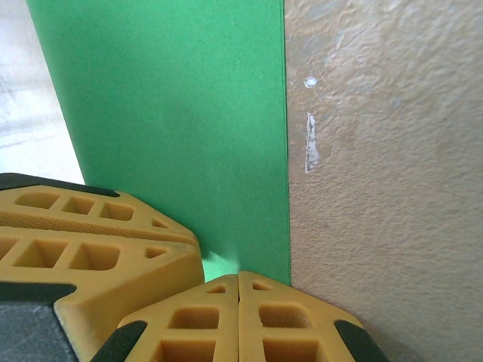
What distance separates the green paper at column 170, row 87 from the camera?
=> 8.4 cm.
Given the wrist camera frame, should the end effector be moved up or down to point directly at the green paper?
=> Up.
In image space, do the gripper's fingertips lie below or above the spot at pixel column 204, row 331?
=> Above.
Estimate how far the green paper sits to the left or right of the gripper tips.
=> Left: 2.1 cm.
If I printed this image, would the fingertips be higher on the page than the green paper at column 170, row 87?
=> No.
